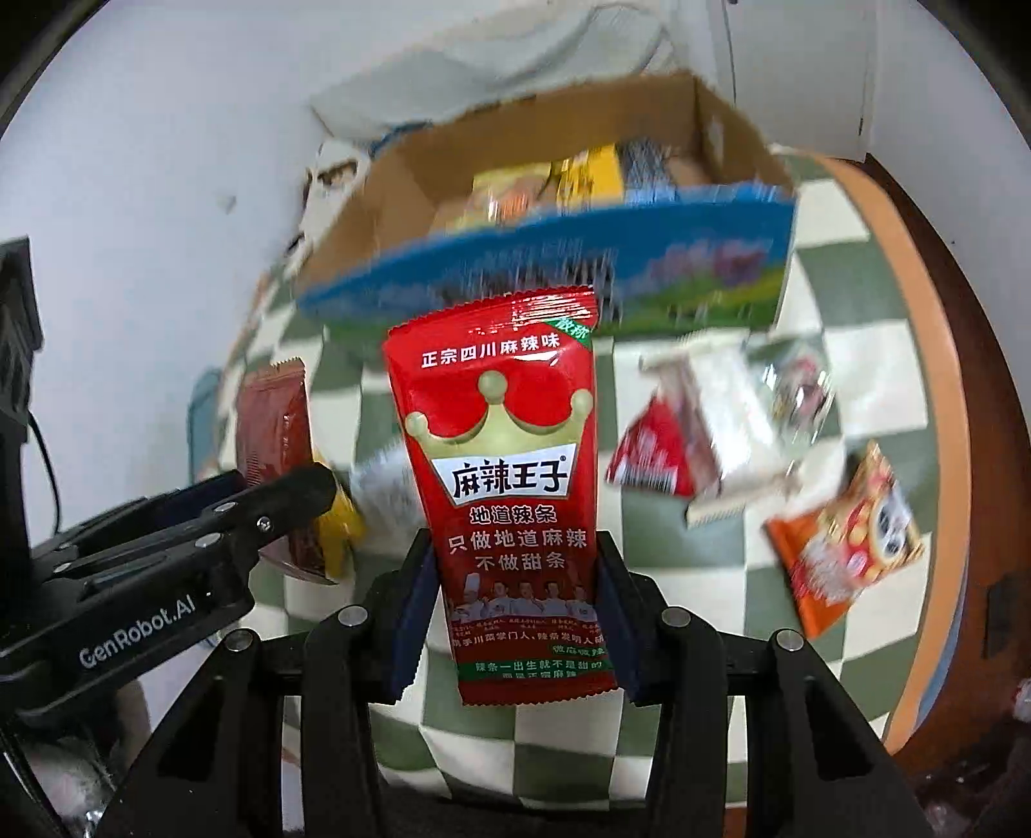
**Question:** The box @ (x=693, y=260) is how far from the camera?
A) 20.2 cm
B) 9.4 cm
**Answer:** A)

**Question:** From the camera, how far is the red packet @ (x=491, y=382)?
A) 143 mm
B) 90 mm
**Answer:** B)

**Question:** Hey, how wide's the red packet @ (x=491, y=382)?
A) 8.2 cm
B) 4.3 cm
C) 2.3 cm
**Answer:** B)

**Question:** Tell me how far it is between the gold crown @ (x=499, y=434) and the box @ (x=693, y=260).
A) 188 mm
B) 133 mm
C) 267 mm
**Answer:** A)

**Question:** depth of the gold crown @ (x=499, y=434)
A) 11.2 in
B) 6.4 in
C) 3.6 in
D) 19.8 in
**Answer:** C)

